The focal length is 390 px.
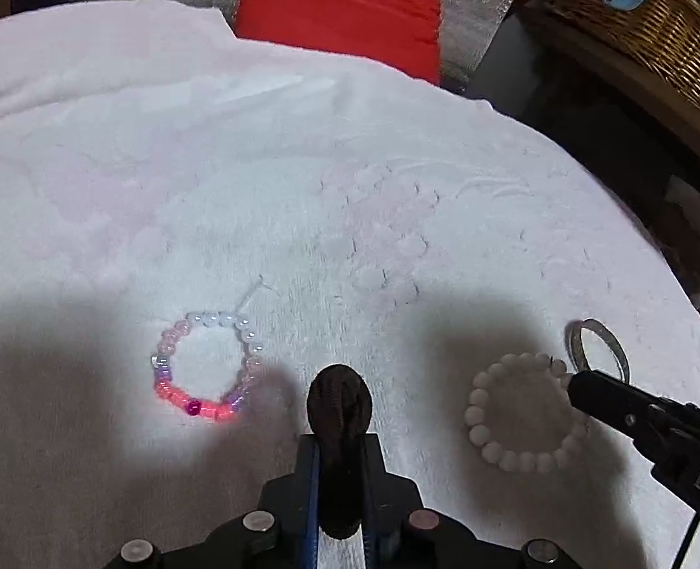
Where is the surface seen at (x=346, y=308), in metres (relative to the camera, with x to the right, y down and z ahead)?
(-0.002, 0.012, 0.193)

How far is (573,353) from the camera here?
0.22 meters

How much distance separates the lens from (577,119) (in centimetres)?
88.2

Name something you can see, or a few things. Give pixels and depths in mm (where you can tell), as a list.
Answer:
- white beaded bracelet (524, 415)
- pink-and-clear beaded bracelet (205, 365)
- pale pink embossed blanket (270, 177): 248 mm

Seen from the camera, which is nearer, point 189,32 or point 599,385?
point 599,385

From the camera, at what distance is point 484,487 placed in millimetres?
147

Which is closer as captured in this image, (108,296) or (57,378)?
(57,378)

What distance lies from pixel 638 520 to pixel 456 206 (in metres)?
0.25

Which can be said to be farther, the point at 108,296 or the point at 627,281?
the point at 627,281

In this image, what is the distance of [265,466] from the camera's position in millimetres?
131

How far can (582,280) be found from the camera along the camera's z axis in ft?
0.96

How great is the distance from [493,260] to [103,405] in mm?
245

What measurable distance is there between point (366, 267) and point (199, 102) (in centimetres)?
24.1

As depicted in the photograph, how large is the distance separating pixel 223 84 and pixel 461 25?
0.72m

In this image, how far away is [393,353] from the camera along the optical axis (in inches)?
7.20

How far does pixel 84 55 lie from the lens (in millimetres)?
302

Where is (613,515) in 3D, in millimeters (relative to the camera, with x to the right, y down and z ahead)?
(150, 119, 152)

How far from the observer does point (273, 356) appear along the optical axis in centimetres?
16.5
